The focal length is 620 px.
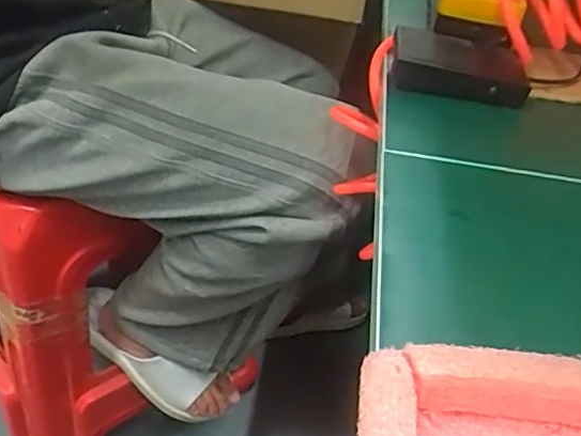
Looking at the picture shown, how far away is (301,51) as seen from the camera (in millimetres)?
950

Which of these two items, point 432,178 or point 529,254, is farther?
point 529,254

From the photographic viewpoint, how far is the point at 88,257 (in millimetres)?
759

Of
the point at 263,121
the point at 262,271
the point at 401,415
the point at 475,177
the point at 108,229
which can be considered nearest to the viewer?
the point at 401,415

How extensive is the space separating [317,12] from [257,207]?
0.385m

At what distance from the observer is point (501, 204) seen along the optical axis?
0.437 m

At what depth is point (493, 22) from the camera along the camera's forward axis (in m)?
0.504

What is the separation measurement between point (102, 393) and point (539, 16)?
72.0 centimetres

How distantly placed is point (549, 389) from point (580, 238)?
24.9cm

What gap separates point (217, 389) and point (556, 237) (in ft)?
1.949

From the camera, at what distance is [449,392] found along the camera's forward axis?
0.229 meters

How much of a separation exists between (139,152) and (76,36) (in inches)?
5.84

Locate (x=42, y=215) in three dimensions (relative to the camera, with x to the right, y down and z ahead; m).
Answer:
(-0.283, -0.003, 0.703)

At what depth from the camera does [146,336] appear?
2.759 feet

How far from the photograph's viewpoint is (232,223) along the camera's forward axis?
24.22 inches

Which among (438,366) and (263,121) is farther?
(263,121)

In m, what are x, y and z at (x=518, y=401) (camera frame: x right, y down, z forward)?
(0.085, 0.068, 0.230)

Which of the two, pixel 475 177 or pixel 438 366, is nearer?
pixel 438 366

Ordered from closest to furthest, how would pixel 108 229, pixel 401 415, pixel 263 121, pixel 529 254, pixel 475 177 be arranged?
pixel 401 415, pixel 475 177, pixel 529 254, pixel 263 121, pixel 108 229

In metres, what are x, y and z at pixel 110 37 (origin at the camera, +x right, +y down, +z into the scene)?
(-0.193, -0.193, 0.661)

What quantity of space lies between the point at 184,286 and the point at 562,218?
1.417ft

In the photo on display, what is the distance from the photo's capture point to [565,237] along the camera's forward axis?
0.447 m

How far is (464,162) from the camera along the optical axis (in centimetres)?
40.4
